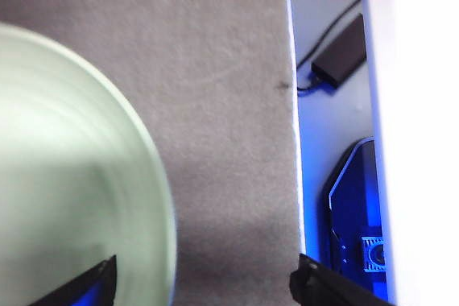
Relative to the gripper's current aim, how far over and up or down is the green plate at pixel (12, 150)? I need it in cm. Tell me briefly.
10.6 cm left and 2.3 cm up.

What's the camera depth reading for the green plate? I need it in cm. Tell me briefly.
20.1 cm from the camera.

